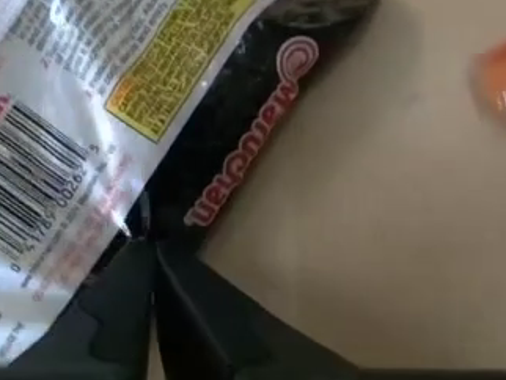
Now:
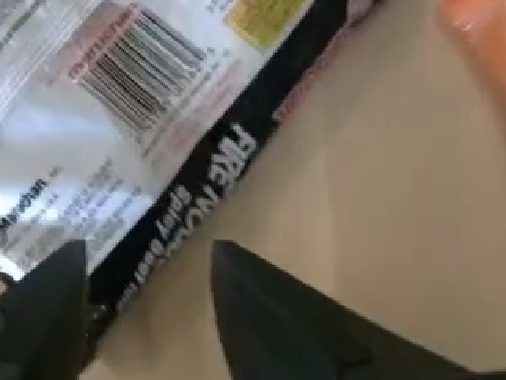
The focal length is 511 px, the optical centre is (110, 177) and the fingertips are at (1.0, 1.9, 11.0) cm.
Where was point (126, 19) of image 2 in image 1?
out of view
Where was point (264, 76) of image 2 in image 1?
[164, 172]
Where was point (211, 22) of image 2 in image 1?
[91, 111]
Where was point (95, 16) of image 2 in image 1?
out of view
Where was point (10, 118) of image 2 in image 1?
out of view
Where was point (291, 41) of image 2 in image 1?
[194, 125]
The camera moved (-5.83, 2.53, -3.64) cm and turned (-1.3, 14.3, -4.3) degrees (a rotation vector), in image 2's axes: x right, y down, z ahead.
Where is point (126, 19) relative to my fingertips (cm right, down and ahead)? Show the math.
In image 1: out of view, so can't triangulate
Estimated depth ~ 14.2 cm
Right of the camera = (x - centre x) * depth / focal length = (126 - 110) * 14.2 / 511 = 0.4 cm
Down from the camera = (y - centre y) * depth / focal length = (19 - 177) * 14.2 / 511 = -4.4 cm
From the fingertips = (right, down, depth) - fingertips = (0.4, -4.4, 14.2) - (1.0, 1.9, 11.0) = (-0.6, -6.3, 3.2) cm
Between the fingers? no
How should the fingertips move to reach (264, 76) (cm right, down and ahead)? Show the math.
In image 1: (164, 172)
Lens distortion: small
Corrected for the turn = (164, 172) rotated by (1.3, -14.3, 4.3) degrees = (37, 160)
Shift in x = 37 - 264 = -227 px
Pixels from centre = 37 - 110 = -73 px
Depth = (focal length * move right - pixels from centre * move ahead) / shift = (511 * (-5.83) - (-73) * (-3.64)) / (-227) = (-2979.13 - 265.72) / (-227) = -3244.85 / (-227) = 14.3 cm
Right of the camera = (x - centre x) * depth / focal length = (264 - 110) * 14.3 / 511 = 4.3 cm
Down from the camera = (y - centre y) * depth / focal length = (76 - 177) * 14.3 / 511 = -2.8 cm
From the fingertips = (right, down, depth) - fingertips = (4.3, -2.8, 14.3) - (1.0, 1.9, 11.0) = (3.3, -4.7, 3.3) cm
Between the fingers? no
